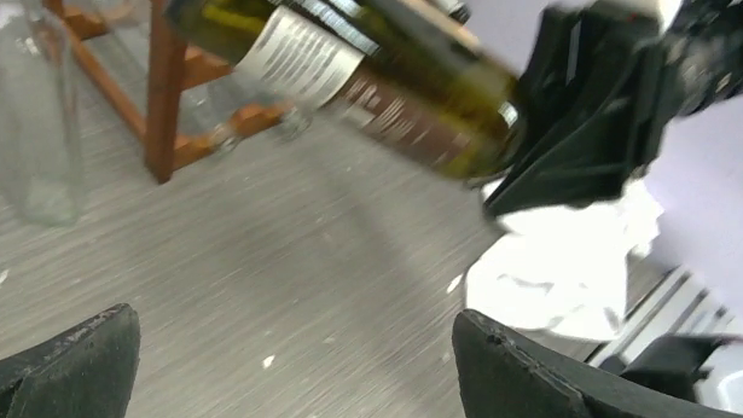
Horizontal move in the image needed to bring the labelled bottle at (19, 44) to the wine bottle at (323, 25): right.
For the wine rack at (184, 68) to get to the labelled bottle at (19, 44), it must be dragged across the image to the left.
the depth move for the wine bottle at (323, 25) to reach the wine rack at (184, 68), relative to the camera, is farther
